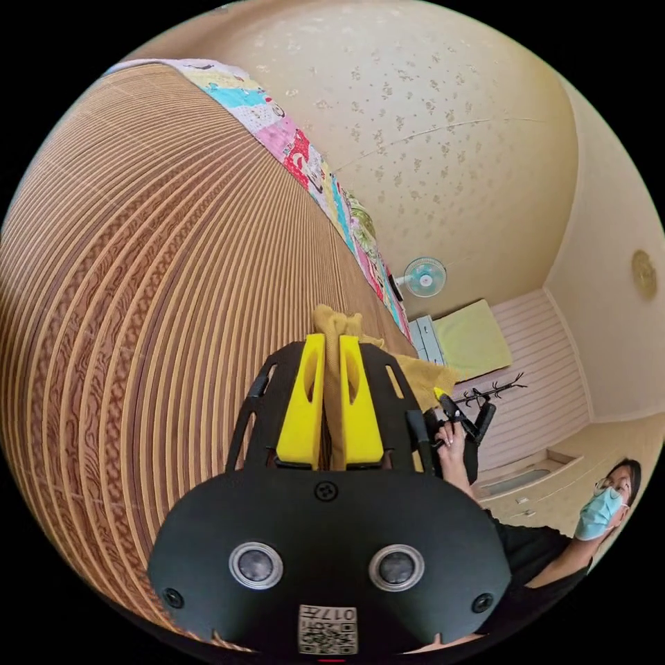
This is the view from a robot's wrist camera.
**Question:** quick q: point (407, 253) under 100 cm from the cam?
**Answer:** no

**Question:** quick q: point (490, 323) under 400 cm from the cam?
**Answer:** yes

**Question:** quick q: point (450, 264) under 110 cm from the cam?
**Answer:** no

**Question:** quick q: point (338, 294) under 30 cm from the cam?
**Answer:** no

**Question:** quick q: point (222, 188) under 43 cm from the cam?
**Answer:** yes

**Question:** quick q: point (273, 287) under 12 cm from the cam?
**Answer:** no

